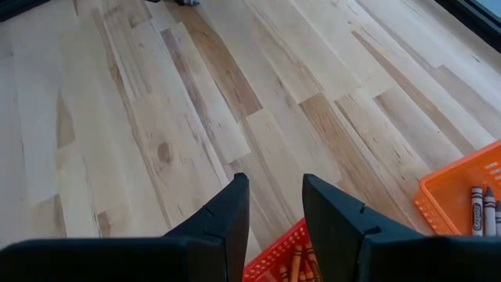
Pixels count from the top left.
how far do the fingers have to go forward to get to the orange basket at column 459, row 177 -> 16.1 centimetres
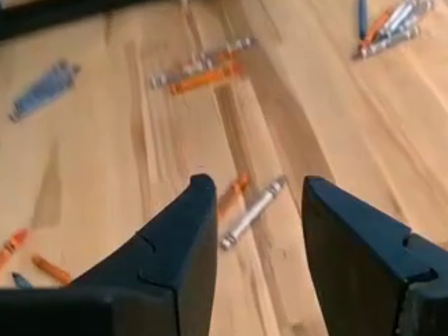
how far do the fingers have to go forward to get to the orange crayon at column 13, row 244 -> 26.2 centimetres
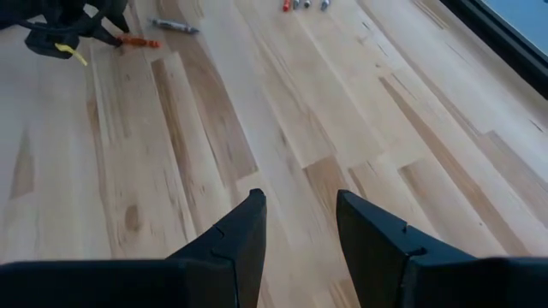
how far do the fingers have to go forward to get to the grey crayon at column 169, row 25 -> 37.6 centimetres
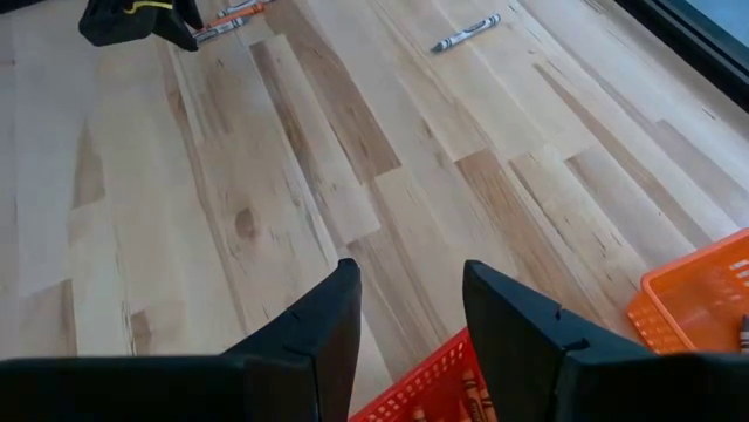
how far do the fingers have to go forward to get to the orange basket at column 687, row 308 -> 14.4 centimetres
